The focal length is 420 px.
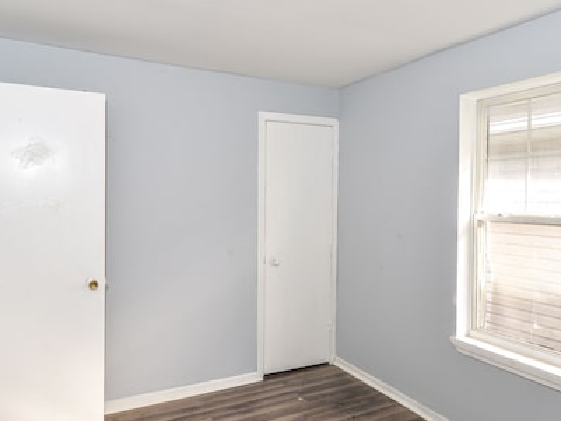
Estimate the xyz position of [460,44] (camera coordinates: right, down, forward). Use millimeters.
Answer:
(1118, -1030, 2567)

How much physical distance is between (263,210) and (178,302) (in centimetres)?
98

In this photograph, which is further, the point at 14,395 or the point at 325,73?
the point at 325,73

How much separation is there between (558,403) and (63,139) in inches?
119

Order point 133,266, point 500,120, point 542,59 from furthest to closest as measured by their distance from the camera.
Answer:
point 133,266 → point 500,120 → point 542,59

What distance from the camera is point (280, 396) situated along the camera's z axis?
325 centimetres

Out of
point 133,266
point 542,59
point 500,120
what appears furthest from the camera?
point 133,266

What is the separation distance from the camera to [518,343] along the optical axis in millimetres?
2395

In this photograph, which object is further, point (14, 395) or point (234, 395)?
point (234, 395)

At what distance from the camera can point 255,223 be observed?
348cm

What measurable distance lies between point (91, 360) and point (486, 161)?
2.73 m

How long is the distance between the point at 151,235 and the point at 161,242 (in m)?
0.09

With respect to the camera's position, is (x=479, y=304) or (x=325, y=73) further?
(x=325, y=73)

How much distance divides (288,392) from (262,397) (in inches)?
8.7

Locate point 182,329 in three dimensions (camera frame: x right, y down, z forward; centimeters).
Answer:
(-74, 90, 324)

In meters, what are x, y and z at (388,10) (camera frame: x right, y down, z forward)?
(0.55, -1.02, 2.12)

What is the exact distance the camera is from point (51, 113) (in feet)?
8.07

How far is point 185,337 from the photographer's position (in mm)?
3247

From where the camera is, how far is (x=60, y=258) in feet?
8.23

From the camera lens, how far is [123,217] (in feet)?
9.90

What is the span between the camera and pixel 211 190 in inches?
131

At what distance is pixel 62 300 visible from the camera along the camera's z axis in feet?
8.28

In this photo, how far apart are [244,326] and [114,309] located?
102 centimetres
